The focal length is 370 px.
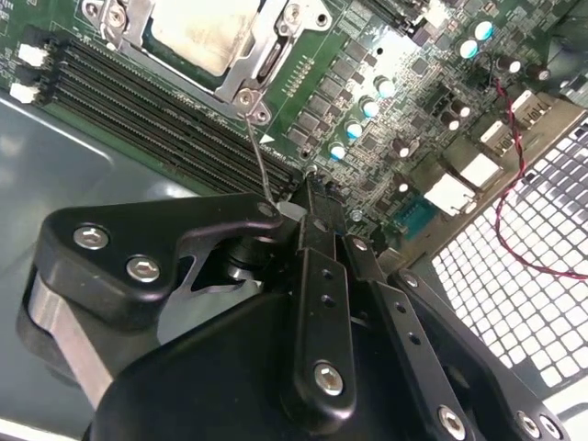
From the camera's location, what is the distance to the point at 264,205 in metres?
0.112

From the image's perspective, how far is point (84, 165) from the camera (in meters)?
0.205

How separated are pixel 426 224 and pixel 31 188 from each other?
238mm

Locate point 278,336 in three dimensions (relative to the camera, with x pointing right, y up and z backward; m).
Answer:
(-0.003, -0.024, -0.075)

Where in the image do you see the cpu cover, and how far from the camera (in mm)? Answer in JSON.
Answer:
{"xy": [262, 55], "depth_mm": 176}

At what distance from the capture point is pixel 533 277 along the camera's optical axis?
14.4 cm

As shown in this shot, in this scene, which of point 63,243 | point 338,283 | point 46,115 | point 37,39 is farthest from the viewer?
point 46,115

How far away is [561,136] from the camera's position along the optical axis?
0.539 feet

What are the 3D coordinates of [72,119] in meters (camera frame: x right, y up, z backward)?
(-0.121, 0.054, -0.198)

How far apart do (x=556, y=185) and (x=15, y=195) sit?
0.292 meters

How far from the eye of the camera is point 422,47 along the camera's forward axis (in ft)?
0.583

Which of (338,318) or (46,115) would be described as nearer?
(338,318)

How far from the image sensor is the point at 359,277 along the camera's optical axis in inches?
4.09

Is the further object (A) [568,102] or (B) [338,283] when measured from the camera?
(A) [568,102]

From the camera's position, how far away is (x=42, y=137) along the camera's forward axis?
0.644ft

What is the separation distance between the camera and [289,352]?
0.220ft

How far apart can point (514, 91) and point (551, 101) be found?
0.061ft
